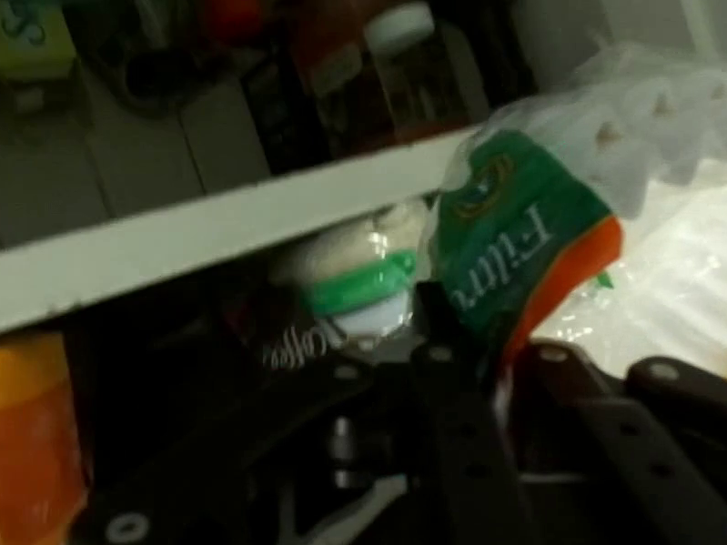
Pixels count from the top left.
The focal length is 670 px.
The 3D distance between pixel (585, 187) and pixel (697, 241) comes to 78 mm.
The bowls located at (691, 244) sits 190 mm from the camera.
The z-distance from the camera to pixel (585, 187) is 130 mm.
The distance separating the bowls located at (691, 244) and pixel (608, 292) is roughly 27 mm.
